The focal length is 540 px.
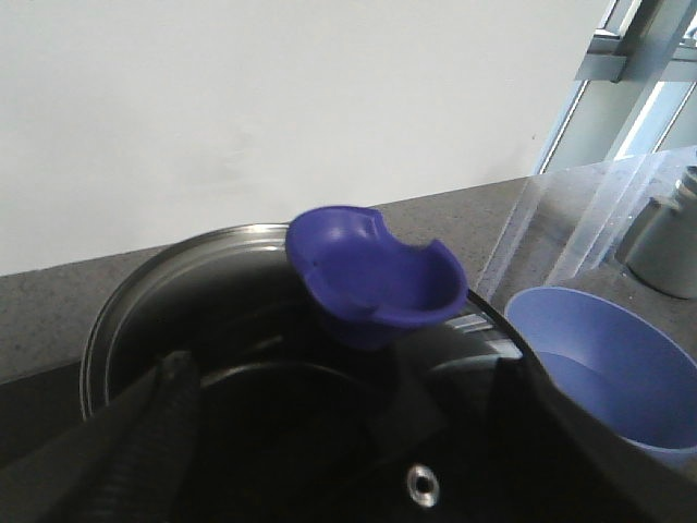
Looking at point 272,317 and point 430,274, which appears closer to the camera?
point 430,274

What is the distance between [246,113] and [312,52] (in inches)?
2.86

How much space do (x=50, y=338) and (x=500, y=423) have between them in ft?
1.098

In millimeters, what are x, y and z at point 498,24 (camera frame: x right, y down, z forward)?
(152, -220, 553)

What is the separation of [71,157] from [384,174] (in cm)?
31.4

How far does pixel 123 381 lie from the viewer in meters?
0.178

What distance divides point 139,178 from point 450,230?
331 mm

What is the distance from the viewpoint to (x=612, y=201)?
785 mm

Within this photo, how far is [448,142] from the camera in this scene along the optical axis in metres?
0.619

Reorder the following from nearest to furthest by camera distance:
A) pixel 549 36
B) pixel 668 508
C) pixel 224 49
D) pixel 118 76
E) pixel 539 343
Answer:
pixel 668 508, pixel 118 76, pixel 224 49, pixel 539 343, pixel 549 36

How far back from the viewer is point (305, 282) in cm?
16.4

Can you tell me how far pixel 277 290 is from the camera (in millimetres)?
237

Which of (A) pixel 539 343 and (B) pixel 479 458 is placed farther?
(A) pixel 539 343

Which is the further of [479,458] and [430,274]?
[430,274]

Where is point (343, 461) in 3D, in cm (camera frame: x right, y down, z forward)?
(-0.2, 7.0, 17.1)

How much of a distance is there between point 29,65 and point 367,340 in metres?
0.279

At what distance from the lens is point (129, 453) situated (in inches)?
3.01

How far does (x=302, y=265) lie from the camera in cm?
16.7

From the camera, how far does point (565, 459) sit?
78 millimetres

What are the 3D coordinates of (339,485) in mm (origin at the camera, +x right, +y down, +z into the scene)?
(-3, 74, 164)

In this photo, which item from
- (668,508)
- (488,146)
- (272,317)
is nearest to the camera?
(668,508)

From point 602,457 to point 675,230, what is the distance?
1.916ft

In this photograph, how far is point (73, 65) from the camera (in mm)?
336
